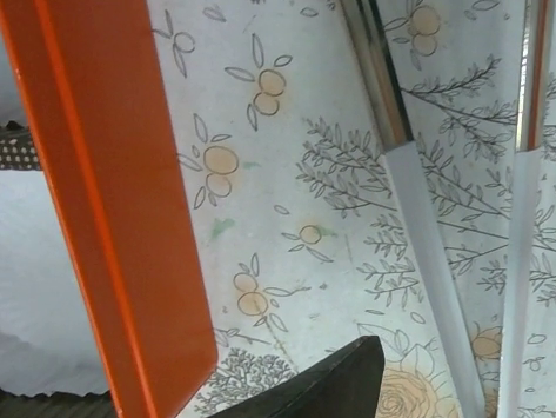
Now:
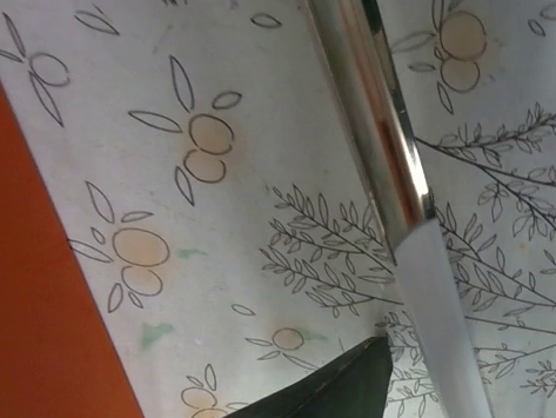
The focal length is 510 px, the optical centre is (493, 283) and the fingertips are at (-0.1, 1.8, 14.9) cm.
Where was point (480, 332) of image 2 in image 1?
[446, 233]
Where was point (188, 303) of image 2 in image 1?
[246, 203]
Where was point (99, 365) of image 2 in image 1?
[182, 251]
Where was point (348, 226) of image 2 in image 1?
[354, 147]
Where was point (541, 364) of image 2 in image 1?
[491, 263]
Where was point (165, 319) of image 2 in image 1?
[229, 215]
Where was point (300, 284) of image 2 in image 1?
[320, 190]
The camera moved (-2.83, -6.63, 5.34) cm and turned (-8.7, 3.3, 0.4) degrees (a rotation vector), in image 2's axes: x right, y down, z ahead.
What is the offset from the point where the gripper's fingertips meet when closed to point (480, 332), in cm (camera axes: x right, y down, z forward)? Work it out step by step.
Match in image 1: (446, 233)
Lens distortion: small
Without the rotation = (446, 233) rotated by (8.7, -3.3, -0.4) degrees = (414, 153)
Shift in y = 153 - 332 = -179 px
Pixels from centre = 153 - 283 = -130 px
Depth = (focal length · move down - pixels from centre · move ahead) / shift = (510 · (-6.63) - (-130) · 5.34) / (-179) = (-3381.3 - (-694.2)) / (-179) = -2687.1 / (-179) = 15.0 cm
Right of the camera = (x - centre x) · depth / focal length = (480 - 493) · 15.0 / 510 = -0.4 cm
Down from the camera = (y - centre y) · depth / focal length = (332 - 283) · 15.0 / 510 = 1.4 cm
Offset = (right, down, depth) - fingertips = (-0.4, 1.4, 15.0) - (-0.1, 1.8, 14.9) = (-0.3, -0.4, 0.1) cm
If I closed now, would that point be between the fingertips? yes
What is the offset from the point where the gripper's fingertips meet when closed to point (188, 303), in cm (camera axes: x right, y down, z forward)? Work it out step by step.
Match in image 1: (246, 203)
Lens distortion: small
Without the rotation = (246, 203) rotated by (8.7, -3.3, -0.4) degrees = (198, 119)
Shift in y = 119 - 303 = -184 px
Pixels from centre = 119 - 283 = -164 px
Depth = (focal length · move down - pixels from centre · move ahead) / shift = (510 · (-6.63) - (-164) · 5.34) / (-184) = (-3381.3 - (-875.76)) / (-184) = -2505.54 / (-184) = 13.6 cm
Right of the camera = (x - centre x) · depth / focal length = (188 - 493) · 13.6 / 510 = -8.1 cm
Down from the camera = (y - centre y) · depth / focal length = (303 - 283) · 13.6 / 510 = 0.5 cm
Offset = (right, down, depth) - fingertips = (-8.1, 0.5, 13.6) - (-0.1, 1.8, 14.9) = (-8.0, -1.3, -1.3) cm
If I closed now, would that point be between the fingertips? no
